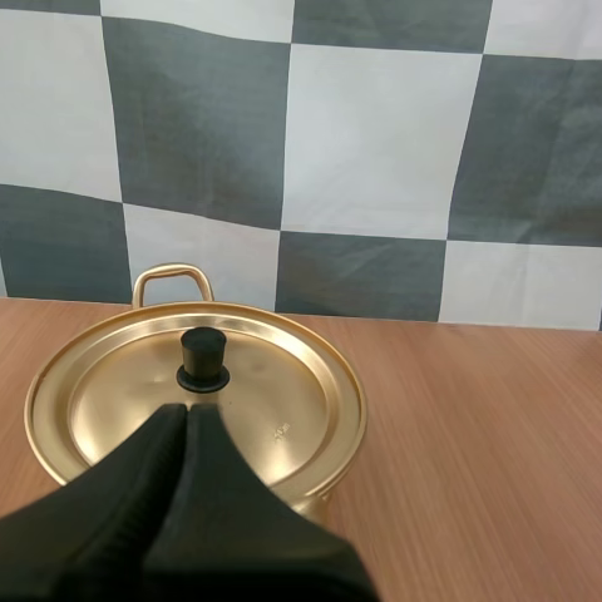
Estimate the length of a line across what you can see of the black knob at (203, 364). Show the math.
Physical size: about 3.2 cm
Opposite edges: (203, 327), (203, 391)
Size in pixels = 391 - 327 = 64 px
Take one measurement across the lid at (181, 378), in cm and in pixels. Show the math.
Physical size: about 16.9 cm
Opposite edges: (44, 367), (361, 394)
Size in pixels = sqrt((361 - 44)^2 + (394 - 367)^2) = 318 px
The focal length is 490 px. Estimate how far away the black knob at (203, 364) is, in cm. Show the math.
Depth = focal length * physical size / size in pixels = 490 * 3.2 / 64 = 24.5 cm
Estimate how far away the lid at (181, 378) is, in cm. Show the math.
Depth = focal length * physical size / size in pixels = 490 * 16.9 / 318 = 26.0 cm
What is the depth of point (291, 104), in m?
0.42
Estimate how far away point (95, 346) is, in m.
0.28
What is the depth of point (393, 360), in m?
0.41
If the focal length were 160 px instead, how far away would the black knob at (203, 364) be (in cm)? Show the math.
Depth = focal length * physical size / size in pixels = 160 * 3.2 / 64 = 8.0 cm
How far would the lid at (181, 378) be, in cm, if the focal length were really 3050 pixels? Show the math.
Depth = focal length * physical size / size in pixels = 3050 * 16.9 / 318 = 162.1 cm
